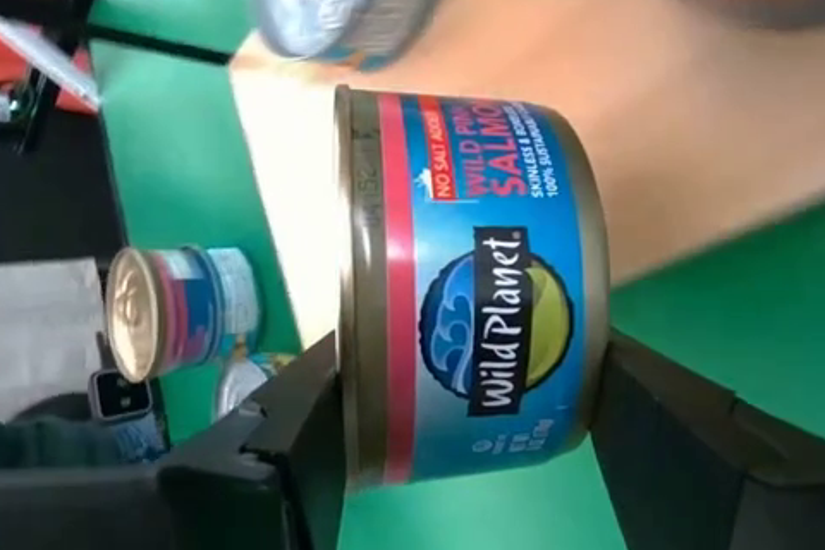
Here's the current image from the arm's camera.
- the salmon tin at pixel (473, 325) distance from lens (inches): 3
